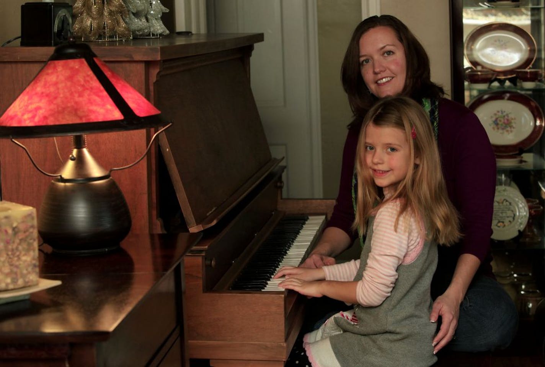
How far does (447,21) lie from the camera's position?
12.5ft

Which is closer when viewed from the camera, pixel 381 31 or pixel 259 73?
pixel 381 31

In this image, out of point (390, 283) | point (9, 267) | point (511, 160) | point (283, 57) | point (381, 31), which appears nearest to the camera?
point (9, 267)

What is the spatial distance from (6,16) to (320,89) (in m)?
2.74

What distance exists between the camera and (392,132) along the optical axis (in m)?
2.04

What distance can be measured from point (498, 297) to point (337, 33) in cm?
284

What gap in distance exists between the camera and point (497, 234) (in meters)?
3.78

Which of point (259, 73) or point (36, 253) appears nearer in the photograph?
point (36, 253)

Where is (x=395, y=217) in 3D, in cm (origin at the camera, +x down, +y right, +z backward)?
(9, 32, -198)

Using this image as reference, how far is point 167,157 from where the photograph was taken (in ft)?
6.65

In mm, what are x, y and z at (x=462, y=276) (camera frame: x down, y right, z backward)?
(264, 541, -2184)

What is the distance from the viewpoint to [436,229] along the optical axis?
2.01 meters

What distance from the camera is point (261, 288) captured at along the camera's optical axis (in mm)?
2094

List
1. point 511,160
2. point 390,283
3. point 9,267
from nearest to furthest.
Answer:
1. point 9,267
2. point 390,283
3. point 511,160

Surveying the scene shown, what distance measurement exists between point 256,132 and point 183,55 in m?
0.98

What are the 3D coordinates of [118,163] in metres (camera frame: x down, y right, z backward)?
(-0.05, -0.39, -1.95)

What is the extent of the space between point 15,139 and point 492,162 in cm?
139

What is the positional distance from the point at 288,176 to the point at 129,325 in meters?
3.38

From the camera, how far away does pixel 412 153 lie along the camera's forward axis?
203cm

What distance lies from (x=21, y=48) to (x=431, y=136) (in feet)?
3.57

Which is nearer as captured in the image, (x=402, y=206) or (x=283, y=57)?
(x=402, y=206)

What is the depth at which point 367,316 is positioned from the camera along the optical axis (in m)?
2.04

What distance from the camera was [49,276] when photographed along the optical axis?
1534 mm
